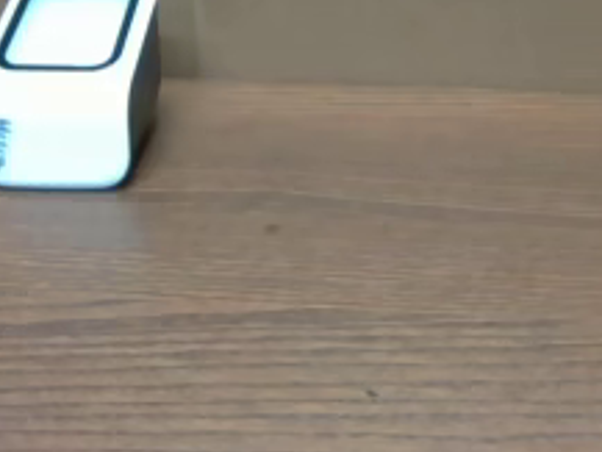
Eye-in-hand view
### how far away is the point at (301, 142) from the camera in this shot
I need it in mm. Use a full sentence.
The point at (301, 142) is at a depth of 563 millimetres.

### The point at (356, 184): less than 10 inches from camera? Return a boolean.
False

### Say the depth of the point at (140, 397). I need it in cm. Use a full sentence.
In this image, the depth of the point at (140, 397) is roughly 37.6 centimetres.

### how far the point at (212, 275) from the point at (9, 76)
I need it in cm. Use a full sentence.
Measured in 3D, the distance from the point at (212, 275) to the point at (9, 76) is 16.8 centimetres.

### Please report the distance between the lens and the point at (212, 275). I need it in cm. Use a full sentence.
The point at (212, 275) is at a depth of 44.5 centimetres.

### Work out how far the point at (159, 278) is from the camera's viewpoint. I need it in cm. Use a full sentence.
The distance from the camera to the point at (159, 278) is 44.4 centimetres.

